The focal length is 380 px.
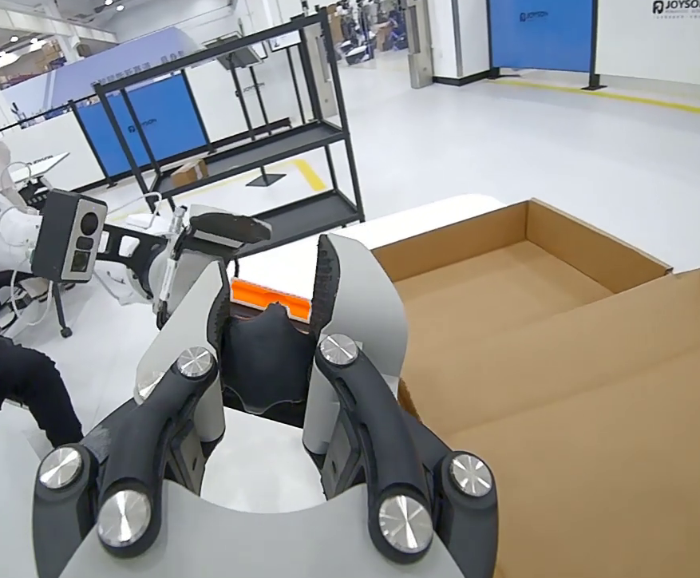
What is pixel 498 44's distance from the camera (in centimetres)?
344.1

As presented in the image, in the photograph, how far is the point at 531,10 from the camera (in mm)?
3103

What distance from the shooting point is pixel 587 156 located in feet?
7.196

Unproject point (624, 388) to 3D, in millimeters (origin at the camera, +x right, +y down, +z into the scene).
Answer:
(222, 80, 343)

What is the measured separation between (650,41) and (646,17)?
0.158 meters

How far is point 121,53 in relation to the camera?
338.8 cm

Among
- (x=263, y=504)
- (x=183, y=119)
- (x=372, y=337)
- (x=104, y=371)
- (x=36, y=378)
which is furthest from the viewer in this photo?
(x=183, y=119)

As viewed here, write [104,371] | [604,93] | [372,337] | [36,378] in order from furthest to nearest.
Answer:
[604,93]
[104,371]
[36,378]
[372,337]

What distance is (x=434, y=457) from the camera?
0.081 metres

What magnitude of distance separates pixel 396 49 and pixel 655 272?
5.008 metres

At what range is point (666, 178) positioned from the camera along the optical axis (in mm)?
1882

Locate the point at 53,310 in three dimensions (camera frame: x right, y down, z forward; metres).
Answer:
(-1.673, 0.136, 1.912)

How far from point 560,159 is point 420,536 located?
8.461ft

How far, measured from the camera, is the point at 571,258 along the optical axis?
54.4 centimetres

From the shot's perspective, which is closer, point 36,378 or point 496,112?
point 36,378

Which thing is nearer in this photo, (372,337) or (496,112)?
(372,337)

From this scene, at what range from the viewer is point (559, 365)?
0.365 meters

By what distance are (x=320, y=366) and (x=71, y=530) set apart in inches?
2.14

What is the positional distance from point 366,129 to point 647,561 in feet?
11.303

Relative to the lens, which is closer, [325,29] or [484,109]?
[325,29]

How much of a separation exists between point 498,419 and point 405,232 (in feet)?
1.381

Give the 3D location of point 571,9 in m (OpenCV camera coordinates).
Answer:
(1.724, -2.142, 2.894)

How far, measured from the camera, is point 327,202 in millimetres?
1581
